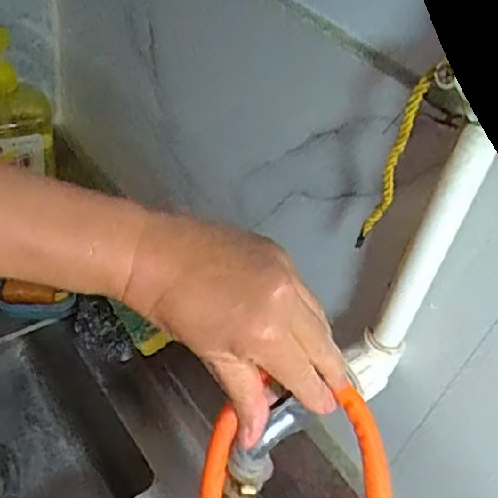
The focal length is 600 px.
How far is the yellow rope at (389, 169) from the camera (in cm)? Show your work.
Endpoints: (423, 76), (361, 246)
Physical size ~ 10.5 cm
Apparent size = sqrt((423 - 361)**2 + (246 - 76)**2) = 181 px
Depth = focal length * physical size / apparent size = 600 * 10.5 / 181 = 34.8 cm
